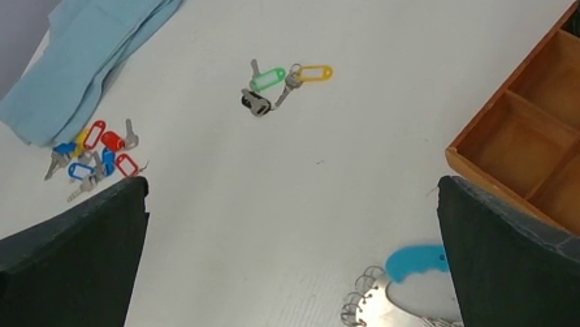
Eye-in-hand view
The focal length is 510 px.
In order to align with the light blue grip at (412,259), should the arm translate left or right?
right
Robot, how far forward along the gripper's pointing direction is the light blue grip at (412,259) from your fingertips? Round it. Don't use digits.
fourteen centimetres
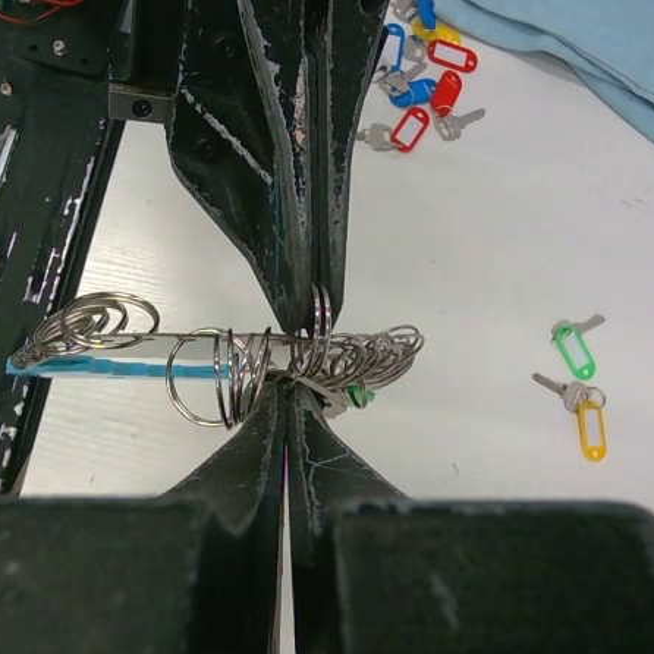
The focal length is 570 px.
In order to align with the small silver key at (377,137), should the arm translate left or right?
right
Robot, how far forward along the gripper's pointing direction is the green-tagged key at (566,335) from your fingertips? Round it. Don't use digits.
twenty-two centimetres
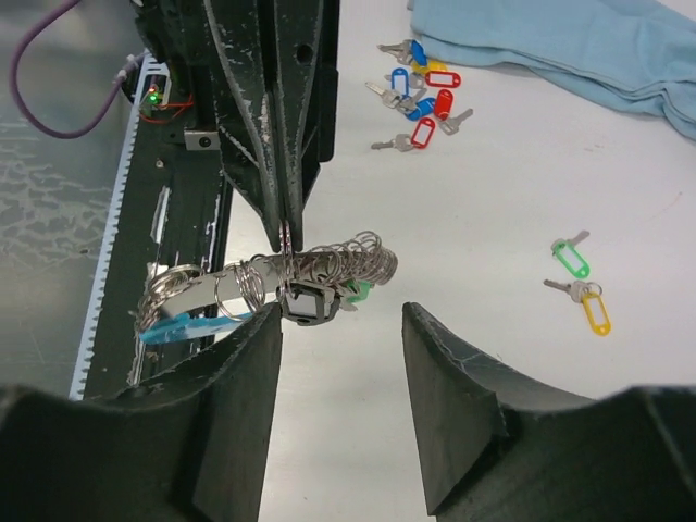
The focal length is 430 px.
In order to align with the green-tagged key at (563,250), should the arm translate left or right?
right
Robot, how far forward along the gripper's pointing direction is the green-tagged key at (563,250) from your fingertips? Round it. Don't use digits.
twenty-four centimetres
